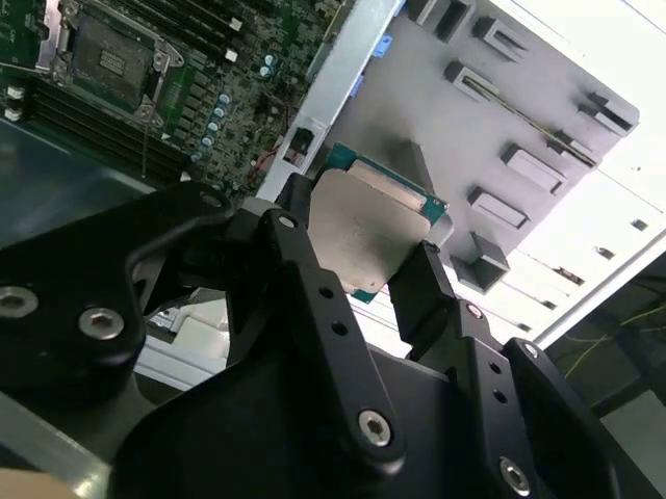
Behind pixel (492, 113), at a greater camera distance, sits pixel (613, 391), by 132.6cm.
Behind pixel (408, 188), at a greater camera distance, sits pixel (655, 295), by 122.8cm.
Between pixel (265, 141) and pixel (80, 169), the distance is 16.5cm.
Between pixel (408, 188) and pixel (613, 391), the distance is 200.3cm.
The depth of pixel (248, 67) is 32.6cm.
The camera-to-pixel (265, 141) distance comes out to 35.8cm.
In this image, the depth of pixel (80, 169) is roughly 35.8cm.
